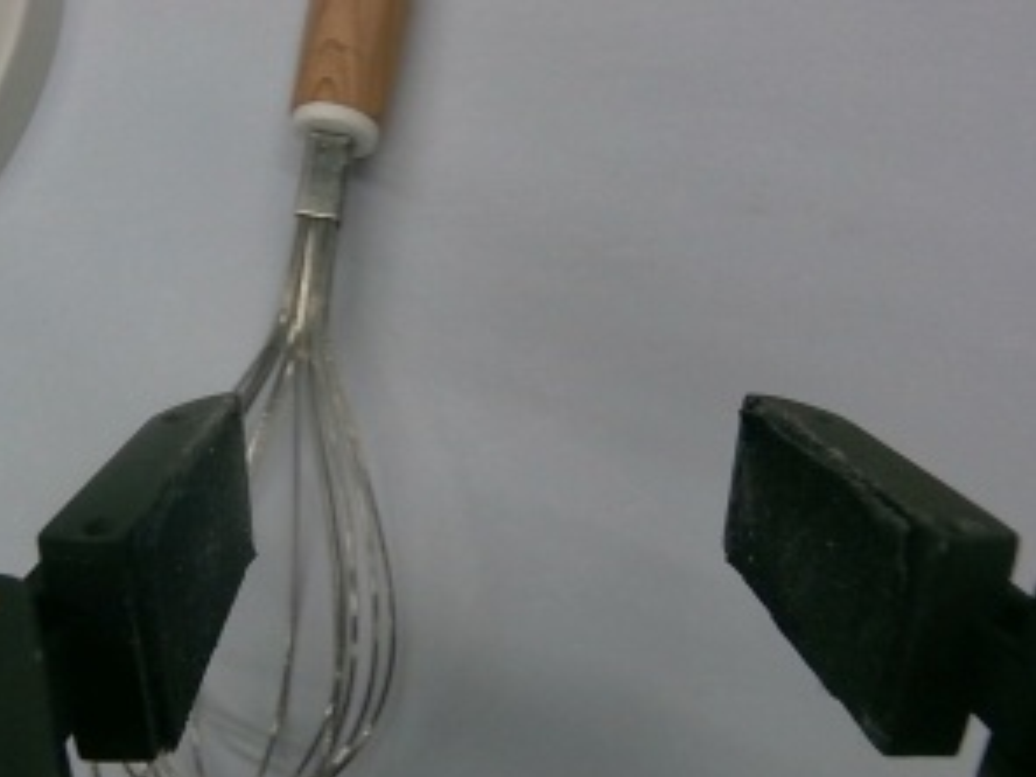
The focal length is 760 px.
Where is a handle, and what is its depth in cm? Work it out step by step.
Location: (351, 43)
Edges: (303, 64), (392, 80)
Size in pixels = √((392 - 303)² + (80 - 64)²) = 90 px
Physical size ≈ 2.0 cm
Distance = focal length × physical size / size in pixels = 760 × 2.0 / 90 = 16.9 cm
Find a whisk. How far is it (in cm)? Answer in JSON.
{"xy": [243, 775], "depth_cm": 16.6}
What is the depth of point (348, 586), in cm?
16.9
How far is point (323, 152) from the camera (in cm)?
16.9
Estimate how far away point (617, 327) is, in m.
0.171
